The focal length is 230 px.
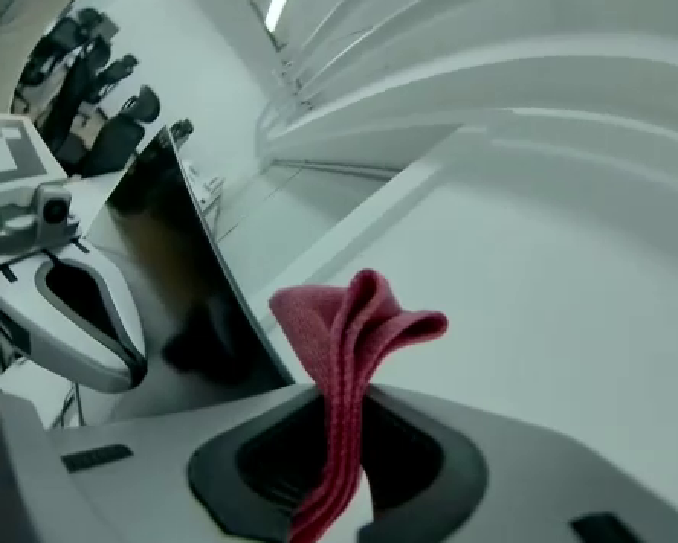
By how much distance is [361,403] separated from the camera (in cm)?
9.1

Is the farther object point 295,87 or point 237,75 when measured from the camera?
point 237,75

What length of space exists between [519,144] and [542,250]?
286 mm

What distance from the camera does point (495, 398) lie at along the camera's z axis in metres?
0.184

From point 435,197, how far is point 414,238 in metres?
0.106

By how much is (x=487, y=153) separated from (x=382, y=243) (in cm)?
30.3

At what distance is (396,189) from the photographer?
0.444 metres

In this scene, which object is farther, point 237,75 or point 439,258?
point 237,75

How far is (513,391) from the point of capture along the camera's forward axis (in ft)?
0.584

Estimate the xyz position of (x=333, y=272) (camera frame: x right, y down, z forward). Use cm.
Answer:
(-0.9, 0.1, 40.8)

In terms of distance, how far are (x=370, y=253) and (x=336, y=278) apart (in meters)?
0.074

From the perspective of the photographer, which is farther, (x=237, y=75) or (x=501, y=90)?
(x=237, y=75)

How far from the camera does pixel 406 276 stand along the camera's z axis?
0.338 meters

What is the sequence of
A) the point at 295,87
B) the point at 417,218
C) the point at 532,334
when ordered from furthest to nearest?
the point at 295,87, the point at 417,218, the point at 532,334

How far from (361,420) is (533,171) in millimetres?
458

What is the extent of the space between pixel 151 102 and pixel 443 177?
1.407 meters

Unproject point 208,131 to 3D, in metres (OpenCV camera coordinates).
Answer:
(-1.917, -2.057, 2.835)

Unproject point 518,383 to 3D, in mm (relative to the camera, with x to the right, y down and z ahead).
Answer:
(175, 110, 179)

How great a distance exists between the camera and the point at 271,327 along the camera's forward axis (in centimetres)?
36.3

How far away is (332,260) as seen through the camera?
40.6 cm

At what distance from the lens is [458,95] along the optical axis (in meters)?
0.586

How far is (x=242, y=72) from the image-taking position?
2.651m

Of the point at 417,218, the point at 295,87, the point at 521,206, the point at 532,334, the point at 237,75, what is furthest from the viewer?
the point at 237,75
